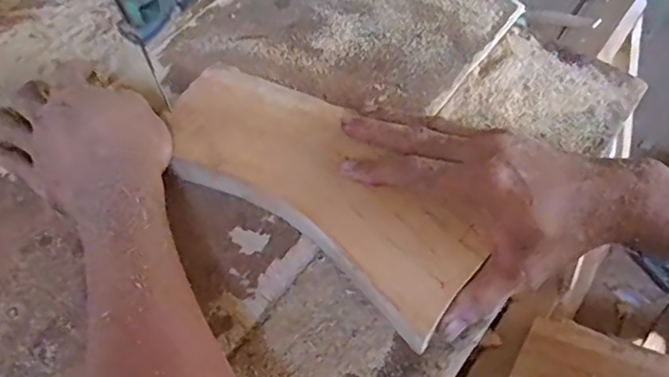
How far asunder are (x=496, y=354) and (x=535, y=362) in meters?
0.069

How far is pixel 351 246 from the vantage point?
1.135 feet

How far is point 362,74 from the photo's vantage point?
0.467 metres

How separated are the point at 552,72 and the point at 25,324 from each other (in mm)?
447

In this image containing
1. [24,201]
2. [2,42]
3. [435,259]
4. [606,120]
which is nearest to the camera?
[435,259]

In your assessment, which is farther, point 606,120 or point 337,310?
point 606,120

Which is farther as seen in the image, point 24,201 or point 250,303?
point 24,201

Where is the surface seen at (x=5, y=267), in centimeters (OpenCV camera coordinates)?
(-22.2, 5.3, 37.0)

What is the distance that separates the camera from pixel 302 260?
1.232ft

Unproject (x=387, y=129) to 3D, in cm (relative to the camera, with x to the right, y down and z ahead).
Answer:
(3.7, -4.1, 37.8)

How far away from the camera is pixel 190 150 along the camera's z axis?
0.399 metres

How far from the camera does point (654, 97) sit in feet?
4.910

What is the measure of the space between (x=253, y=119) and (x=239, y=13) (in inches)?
6.08

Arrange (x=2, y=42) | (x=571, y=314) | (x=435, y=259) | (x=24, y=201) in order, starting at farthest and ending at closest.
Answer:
(x=571, y=314), (x=2, y=42), (x=24, y=201), (x=435, y=259)

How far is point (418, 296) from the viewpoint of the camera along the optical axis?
0.326 m

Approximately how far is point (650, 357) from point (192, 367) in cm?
94.1

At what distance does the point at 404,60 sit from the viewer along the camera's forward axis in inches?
18.76

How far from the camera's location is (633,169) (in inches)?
13.51

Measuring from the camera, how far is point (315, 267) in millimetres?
375

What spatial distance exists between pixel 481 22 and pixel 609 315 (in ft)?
2.986

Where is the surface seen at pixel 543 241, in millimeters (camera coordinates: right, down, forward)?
(125, 32, 330)

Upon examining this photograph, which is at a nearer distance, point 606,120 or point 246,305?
point 246,305

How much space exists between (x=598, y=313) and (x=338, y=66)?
38.26 inches
